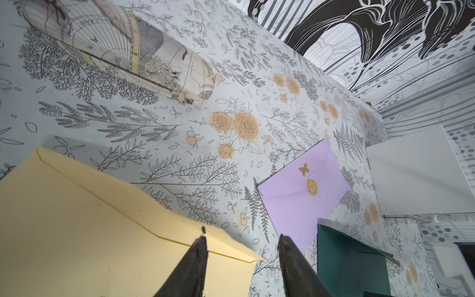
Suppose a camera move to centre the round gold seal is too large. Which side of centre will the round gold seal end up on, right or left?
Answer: left
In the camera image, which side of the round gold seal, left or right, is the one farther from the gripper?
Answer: right
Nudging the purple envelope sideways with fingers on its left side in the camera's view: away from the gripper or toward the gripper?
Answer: away from the gripper
